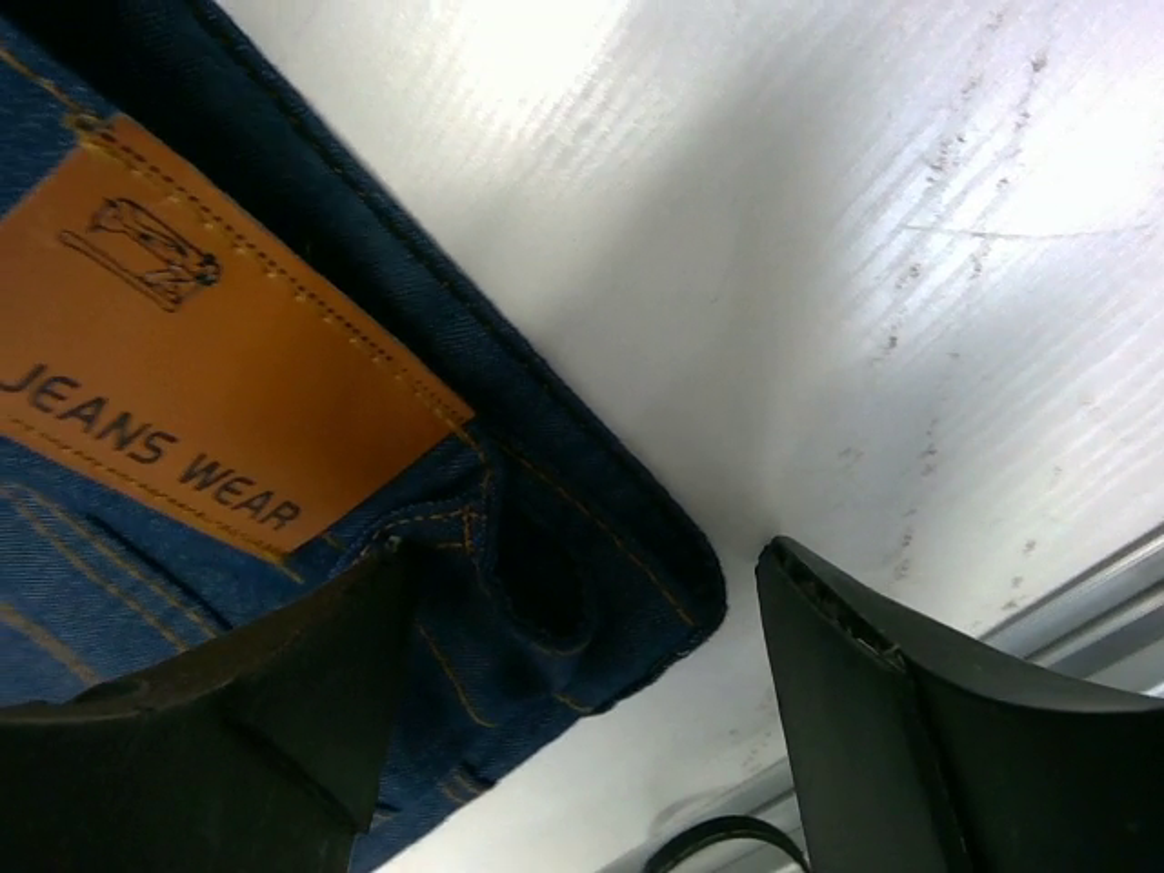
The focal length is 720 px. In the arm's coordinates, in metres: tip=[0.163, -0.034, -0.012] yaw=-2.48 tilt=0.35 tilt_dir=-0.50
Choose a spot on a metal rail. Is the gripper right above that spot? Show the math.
Metal rail: at (1092, 602)
Where the gripper would land: (568, 548)
Error right in the picture ≈ 0.106 m
Error up in the picture ≈ -0.008 m
Picture right, in the arm's axes = (cos(yaw), sin(yaw)) = (cos(-2.48), sin(-2.48)) = (-0.789, -0.614)
Picture up, in the arm's axes = (-sin(yaw), cos(yaw)) = (0.614, -0.789)
Move = error right * picture right + error up * picture up = 0.106 * (-0.789, -0.614) + (-0.008) * (0.614, -0.789) = (-0.089, -0.059) m
Target = tip + move = (0.163, -0.034) + (-0.089, -0.059) = (0.074, -0.093) m
Distance to move = sqrt((-0.089)^2 + (-0.059)^2) = 0.107 m
Lined up (within 0.02 m)? 0.107 >= 0.02, so no
